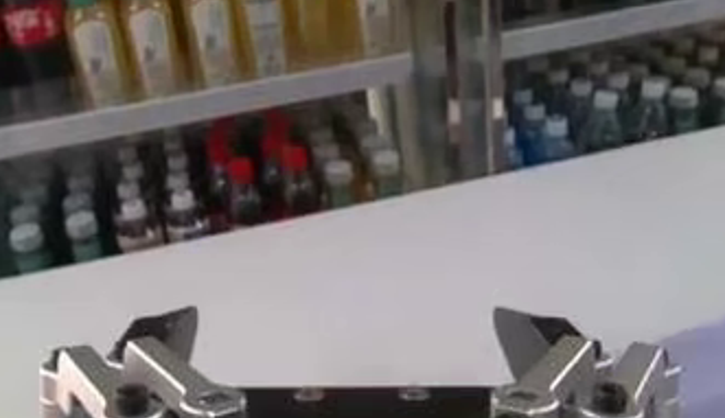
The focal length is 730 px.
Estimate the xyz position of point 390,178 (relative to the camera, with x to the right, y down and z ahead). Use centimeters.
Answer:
(3.8, -4.6, 104.8)

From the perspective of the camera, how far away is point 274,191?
1.03 metres

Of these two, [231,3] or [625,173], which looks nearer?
[625,173]

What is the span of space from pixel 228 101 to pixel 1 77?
0.29 metres

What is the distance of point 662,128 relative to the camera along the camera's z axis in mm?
1136

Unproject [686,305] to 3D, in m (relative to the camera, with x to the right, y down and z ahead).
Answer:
(0.148, 0.043, 0.349)

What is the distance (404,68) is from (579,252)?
615 mm

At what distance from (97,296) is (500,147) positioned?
2.188 feet

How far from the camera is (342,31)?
37.85 inches

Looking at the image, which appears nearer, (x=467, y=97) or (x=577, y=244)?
(x=577, y=244)

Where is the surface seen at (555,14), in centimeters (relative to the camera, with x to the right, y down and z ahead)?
(27.2, -27.8, 103.1)

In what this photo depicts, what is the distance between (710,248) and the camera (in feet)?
1.26

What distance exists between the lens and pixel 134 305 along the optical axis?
38.0 centimetres

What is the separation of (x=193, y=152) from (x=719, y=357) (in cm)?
91.8

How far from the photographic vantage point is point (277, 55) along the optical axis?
3.071 feet

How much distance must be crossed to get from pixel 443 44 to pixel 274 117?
34.1 cm

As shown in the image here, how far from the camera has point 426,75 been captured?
3.132 ft

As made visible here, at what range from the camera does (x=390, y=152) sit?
3.471 ft

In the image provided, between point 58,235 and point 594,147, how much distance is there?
80.5cm

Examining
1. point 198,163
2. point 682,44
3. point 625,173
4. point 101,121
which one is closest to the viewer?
point 625,173

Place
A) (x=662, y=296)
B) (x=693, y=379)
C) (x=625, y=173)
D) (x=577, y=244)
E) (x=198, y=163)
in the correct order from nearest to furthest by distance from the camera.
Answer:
(x=693, y=379) < (x=662, y=296) < (x=577, y=244) < (x=625, y=173) < (x=198, y=163)

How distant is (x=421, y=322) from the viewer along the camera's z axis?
351mm

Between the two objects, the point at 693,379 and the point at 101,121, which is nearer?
the point at 693,379
